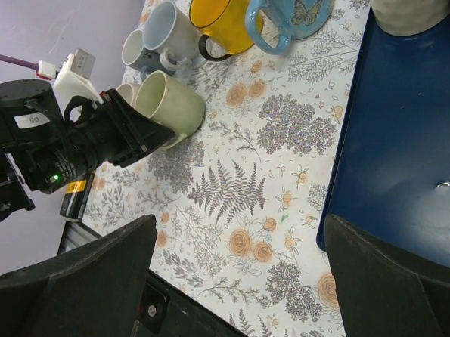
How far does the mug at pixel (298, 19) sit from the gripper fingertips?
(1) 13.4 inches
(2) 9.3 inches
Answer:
1
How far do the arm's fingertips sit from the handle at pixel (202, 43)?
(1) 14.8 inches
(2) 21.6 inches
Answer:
1
